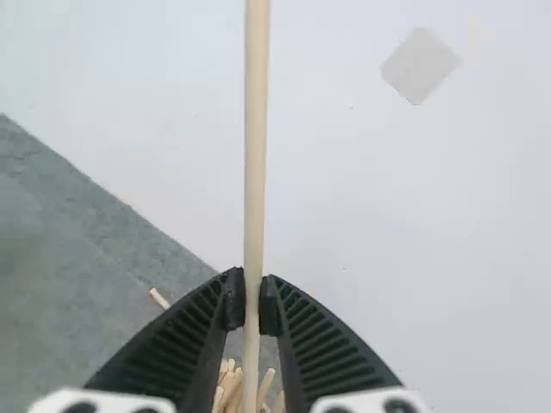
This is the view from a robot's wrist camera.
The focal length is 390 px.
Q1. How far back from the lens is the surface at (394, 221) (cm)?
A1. 46.7

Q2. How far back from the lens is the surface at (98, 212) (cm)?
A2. 49.6

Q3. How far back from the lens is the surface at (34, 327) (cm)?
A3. 35.7

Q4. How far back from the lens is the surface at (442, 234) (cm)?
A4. 45.8

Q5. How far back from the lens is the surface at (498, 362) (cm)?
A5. 51.1

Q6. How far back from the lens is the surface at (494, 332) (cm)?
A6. 49.4

